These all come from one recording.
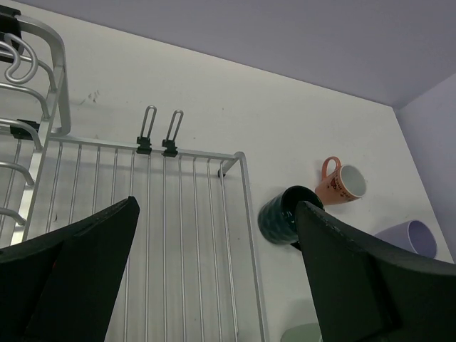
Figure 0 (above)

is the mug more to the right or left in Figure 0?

Right.

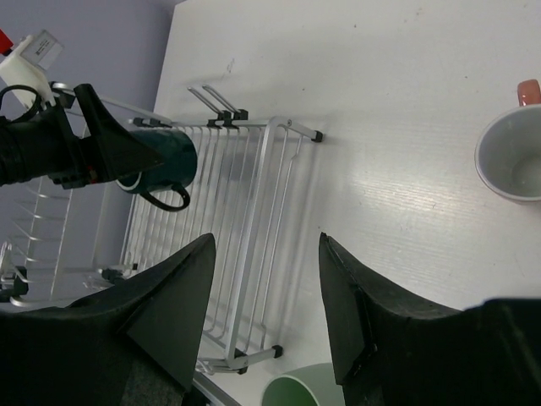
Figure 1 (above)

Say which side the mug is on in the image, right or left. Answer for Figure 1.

Left.

